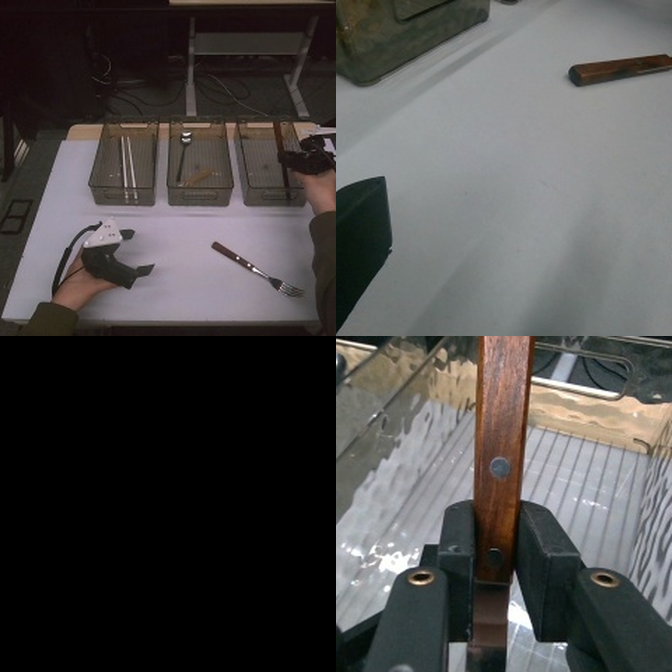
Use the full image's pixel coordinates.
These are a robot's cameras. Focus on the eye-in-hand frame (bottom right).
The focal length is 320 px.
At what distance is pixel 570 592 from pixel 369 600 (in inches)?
5.72

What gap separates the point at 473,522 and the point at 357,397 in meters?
0.15

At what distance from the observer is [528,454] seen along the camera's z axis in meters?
0.25

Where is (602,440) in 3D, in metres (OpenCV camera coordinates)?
(0.075, -0.049, 0.260)

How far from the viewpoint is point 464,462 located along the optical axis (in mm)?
243

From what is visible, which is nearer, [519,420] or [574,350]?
[519,420]

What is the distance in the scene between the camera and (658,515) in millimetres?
182

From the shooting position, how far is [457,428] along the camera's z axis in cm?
26.5

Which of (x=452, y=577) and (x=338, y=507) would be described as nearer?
(x=452, y=577)

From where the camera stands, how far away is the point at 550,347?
228 millimetres

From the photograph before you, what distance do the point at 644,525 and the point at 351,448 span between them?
171 mm

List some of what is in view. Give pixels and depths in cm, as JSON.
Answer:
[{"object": "wooden-handled utensil", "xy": [503, 428], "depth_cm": 8.0}]

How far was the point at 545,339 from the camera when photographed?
0.23m

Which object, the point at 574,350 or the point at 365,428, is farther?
the point at 574,350

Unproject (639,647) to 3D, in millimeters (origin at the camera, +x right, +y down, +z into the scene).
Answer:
(21, 22, 53)

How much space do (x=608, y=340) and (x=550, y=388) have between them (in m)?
0.05

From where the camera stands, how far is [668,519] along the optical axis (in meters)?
0.16

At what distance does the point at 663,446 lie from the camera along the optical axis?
22.1 centimetres
